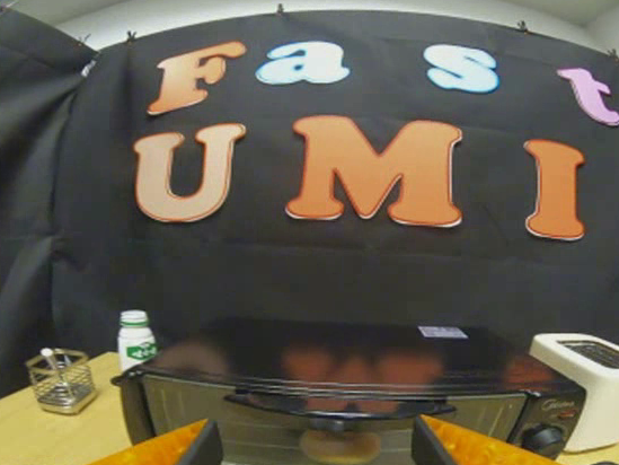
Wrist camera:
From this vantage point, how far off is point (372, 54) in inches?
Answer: It's about 26.5 inches away.
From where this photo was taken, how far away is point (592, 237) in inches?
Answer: About 22.9 inches.
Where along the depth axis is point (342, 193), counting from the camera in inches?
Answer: Its depth is about 26.6 inches.
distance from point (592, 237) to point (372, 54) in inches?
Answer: I'd say 24.6 inches.
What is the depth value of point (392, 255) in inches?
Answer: Maybe 25.5 inches.
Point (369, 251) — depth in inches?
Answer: Somewhere near 25.7 inches.
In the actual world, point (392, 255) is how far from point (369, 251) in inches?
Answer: 1.7 inches
